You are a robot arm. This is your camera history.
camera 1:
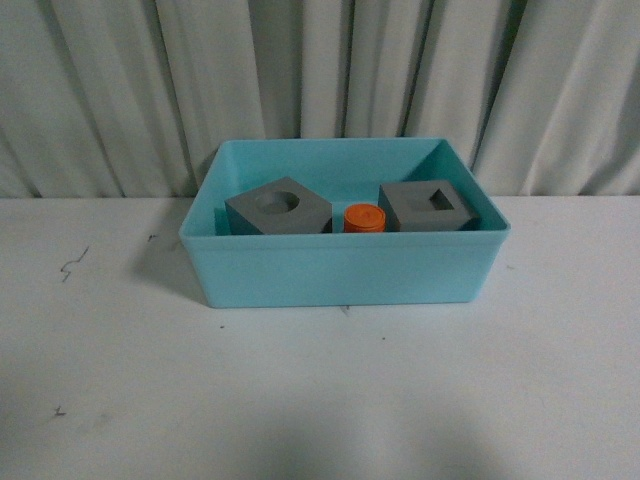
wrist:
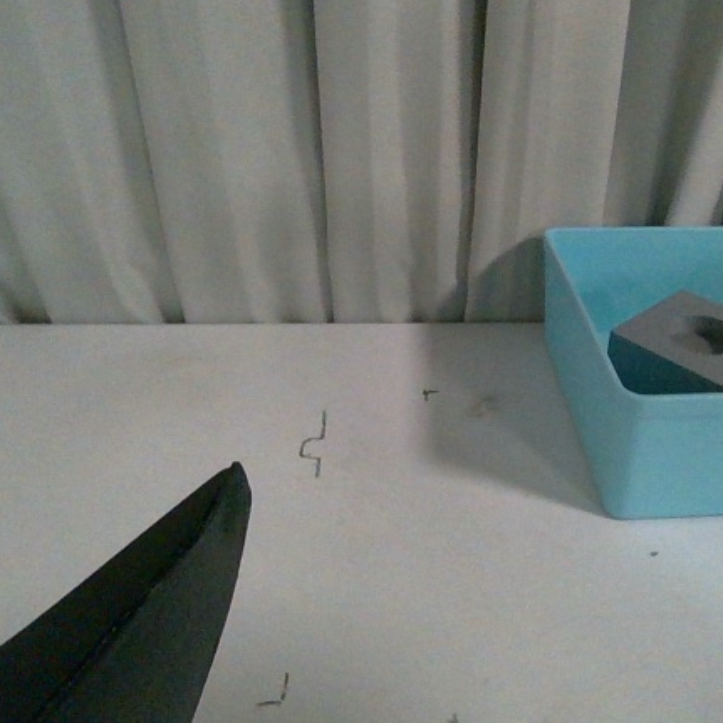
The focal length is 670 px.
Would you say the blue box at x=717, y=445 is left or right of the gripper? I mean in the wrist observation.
Right
